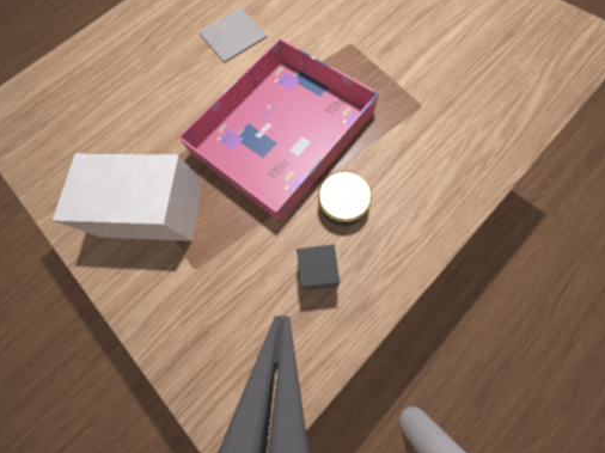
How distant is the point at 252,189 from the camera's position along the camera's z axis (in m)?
0.488

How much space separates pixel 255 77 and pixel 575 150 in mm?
1344

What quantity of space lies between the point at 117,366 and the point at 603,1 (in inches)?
105.78

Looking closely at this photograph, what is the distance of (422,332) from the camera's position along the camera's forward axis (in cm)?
96.9

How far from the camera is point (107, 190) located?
0.405 m

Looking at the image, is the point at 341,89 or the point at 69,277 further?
the point at 69,277

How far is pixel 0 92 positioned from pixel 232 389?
790mm

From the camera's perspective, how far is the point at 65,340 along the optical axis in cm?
104.9

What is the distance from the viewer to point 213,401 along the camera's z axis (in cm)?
39.7

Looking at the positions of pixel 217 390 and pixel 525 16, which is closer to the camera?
pixel 217 390

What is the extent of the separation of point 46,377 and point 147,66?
1.152 meters

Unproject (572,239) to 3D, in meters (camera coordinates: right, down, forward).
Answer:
(0.998, 0.048, 1.027)

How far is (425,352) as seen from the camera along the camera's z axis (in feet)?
3.120

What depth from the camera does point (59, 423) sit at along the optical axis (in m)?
0.965

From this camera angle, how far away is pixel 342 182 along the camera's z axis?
446 millimetres

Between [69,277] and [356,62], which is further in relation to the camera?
[69,277]

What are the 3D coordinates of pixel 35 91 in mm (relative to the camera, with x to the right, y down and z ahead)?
(-574, -291, 598)
